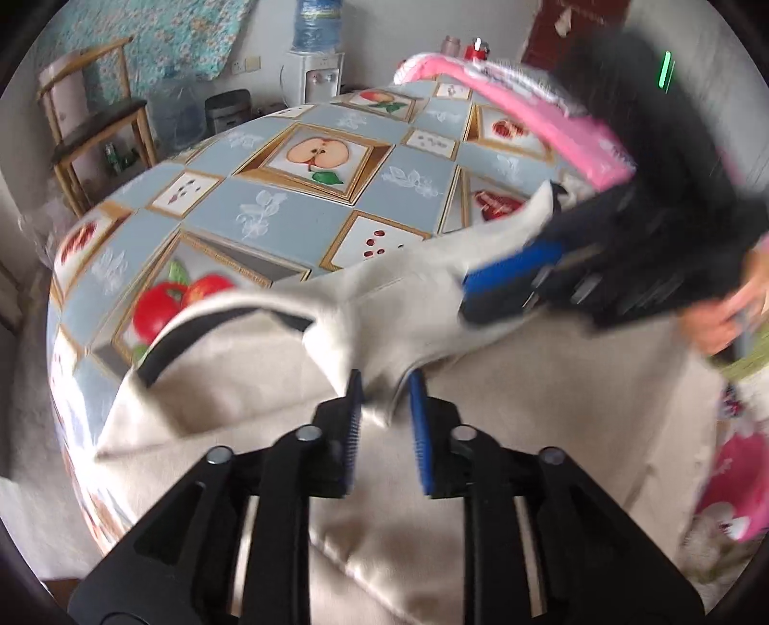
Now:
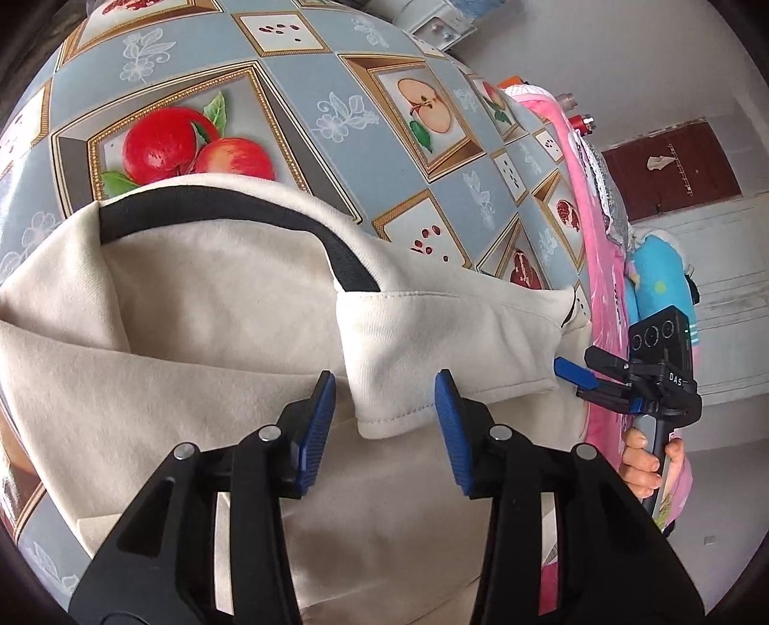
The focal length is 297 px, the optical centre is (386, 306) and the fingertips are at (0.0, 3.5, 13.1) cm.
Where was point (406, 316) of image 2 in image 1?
[348, 326]
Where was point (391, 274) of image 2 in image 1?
[316, 306]
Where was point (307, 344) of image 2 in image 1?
[310, 375]
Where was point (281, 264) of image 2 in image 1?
[261, 337]
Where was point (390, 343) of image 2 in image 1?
[349, 353]
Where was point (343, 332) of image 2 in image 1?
[318, 361]
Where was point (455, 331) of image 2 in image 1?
[407, 310]
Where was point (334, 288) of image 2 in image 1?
[296, 334]
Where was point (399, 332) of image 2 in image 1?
[351, 341]
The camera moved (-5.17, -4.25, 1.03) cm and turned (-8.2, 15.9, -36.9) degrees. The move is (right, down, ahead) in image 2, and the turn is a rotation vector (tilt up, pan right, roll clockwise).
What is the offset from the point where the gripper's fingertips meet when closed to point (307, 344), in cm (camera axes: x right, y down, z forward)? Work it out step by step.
In image 1: (310, 375)
Lens distortion: small
Corrected for the turn = (310, 375) rotated by (8.2, -15.9, 36.9) degrees = (203, 246)
Shift in x = 203 − 307 = -104 px
Pixels from centre = 203 − 386 = -183 px
Depth = (focal length × move right − pixels from centre × move ahead) ÷ shift = (297 × (-5.17) − (-183) × 1.03) ÷ (-104) = (-1535.49 − (-188.49)) ÷ (-104) = -1347 ÷ (-104) = 13.0 cm
Right of the camera = (x − centre x) × depth ÷ focal length = (307 − 386) × 13.0 ÷ 297 = -3.5 cm
Down from the camera = (y − centre y) × depth ÷ focal length = (344 − 306) × 13.0 ÷ 297 = 1.7 cm
From the fingertips = (right, down, depth) − fingertips = (-3.5, 1.7, 13.0) − (0.0, 3.5, 13.1) = (-3.5, -1.8, -0.1) cm
If I closed now, would that point be between the fingertips? maybe
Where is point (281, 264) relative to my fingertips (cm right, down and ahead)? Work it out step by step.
In image 1: (261, 337)
Lens distortion: small
Corrected for the turn = (261, 337) rotated by (8.2, -15.9, 36.9) degrees = (173, 172)
Shift in x = 173 − 281 = -108 px
Pixels from centre = 173 − 386 = -213 px
Depth = (focal length × move right − pixels from centre × move ahead) ÷ shift = (297 × (-5.17) − (-213) × 1.03) ÷ (-108) = (-1535.49 − (-219.39)) ÷ (-108) = -1316.1 ÷ (-108) = 12.2 cm
Right of the camera ≈ -4.5 cm
Down from the camera ≈ -1.8 cm
From the fingertips = (right, down, depth) − fingertips = (-4.5, -1.8, 12.2) − (0.0, 3.5, 13.1) = (-4.5, -5.3, -0.9) cm
If I closed now, would that point be between the fingertips? no
